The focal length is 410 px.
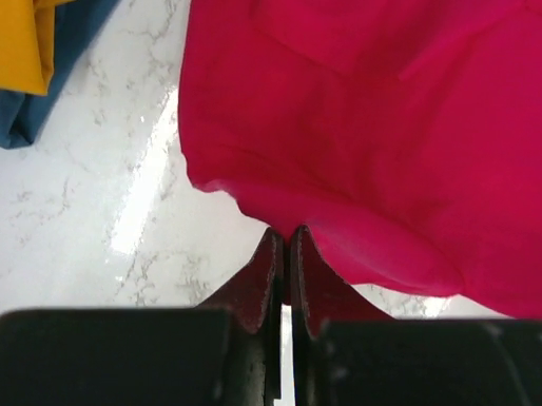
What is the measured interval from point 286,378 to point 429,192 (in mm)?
250

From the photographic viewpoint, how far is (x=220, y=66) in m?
0.29

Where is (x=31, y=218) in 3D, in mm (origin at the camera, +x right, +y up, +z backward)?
(-174, -11, -308)

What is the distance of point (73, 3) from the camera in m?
0.27

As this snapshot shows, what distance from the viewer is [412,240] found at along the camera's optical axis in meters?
0.31

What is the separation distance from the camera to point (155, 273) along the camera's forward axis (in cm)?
32.4

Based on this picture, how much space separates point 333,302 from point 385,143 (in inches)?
9.53

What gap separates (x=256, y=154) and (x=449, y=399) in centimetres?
26.5

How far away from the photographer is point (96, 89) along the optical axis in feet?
0.95

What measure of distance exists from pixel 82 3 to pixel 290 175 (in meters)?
0.18

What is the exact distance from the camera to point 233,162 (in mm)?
286

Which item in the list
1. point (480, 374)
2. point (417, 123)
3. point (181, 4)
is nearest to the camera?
point (480, 374)

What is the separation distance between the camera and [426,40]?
11.40 inches

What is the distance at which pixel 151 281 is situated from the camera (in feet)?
1.06

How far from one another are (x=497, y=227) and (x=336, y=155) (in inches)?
5.99

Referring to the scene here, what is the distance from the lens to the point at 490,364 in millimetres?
31

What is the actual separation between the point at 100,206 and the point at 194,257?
78 millimetres

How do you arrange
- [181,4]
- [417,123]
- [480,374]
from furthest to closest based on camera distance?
[417,123] → [181,4] → [480,374]

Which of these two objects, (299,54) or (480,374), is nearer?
(480,374)

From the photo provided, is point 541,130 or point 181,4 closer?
point 181,4

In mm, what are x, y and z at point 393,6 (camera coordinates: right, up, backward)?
(89, 142, -288)

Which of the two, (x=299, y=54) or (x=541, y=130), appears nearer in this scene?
(x=299, y=54)

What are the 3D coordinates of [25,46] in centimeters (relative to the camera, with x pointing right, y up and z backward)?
(-13.3, 8.5, -22.7)
